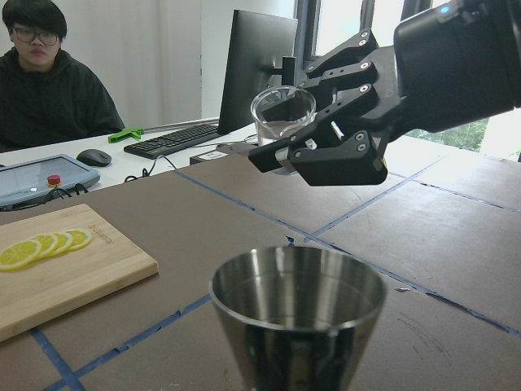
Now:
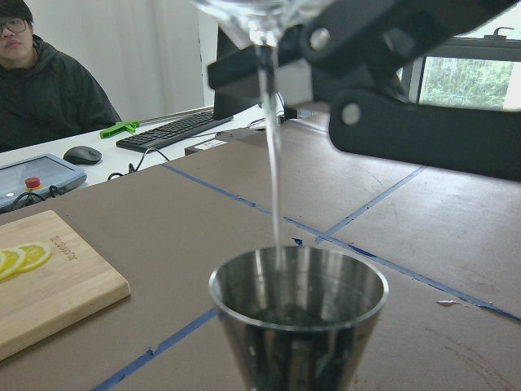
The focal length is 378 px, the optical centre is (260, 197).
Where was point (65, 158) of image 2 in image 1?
[79, 159]
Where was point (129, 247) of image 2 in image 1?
[153, 237]
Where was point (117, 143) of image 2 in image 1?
[125, 148]
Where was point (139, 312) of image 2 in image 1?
[166, 285]
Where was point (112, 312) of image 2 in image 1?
[145, 284]
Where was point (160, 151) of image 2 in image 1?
[167, 158]
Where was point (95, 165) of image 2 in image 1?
[106, 168]
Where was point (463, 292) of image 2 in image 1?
[415, 282]
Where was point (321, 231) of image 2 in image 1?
[308, 233]
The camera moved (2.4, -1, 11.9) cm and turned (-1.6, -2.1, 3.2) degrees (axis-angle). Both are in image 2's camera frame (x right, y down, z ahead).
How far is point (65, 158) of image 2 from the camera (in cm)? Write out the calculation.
In image 1: (79, 159)
Lens distortion: small
With the camera's turn undone = (79, 159) rotated by (1.6, 2.1, -3.2) degrees = (93, 159)
Shift in x = 93 − 65 = 28 px
Pixels from centre = 93 − 260 = -167 px
Depth = (focal length × move right − pixels from centre × move ahead) / shift = (378 × 2.4 − (-167) × 11.9) / 28 = (907.2 − (-1987.3)) / 28 = 2894.5 / 28 = 103.4 cm
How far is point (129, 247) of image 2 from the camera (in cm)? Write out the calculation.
In image 1: (153, 237)
Lens distortion: small
With the camera's turn undone = (153, 237) rotated by (1.6, 2.1, -3.2) degrees = (170, 231)
Shift in x = 170 − 129 = 41 px
Pixels from centre = 170 − 260 = -90 px
Depth = (focal length × move right − pixels from centre × move ahead) / shift = (378 × 2.4 − (-90) × 11.9) / 41 = (907.2 − (-1071)) / 41 = 1978.2 / 41 = 48.2 cm
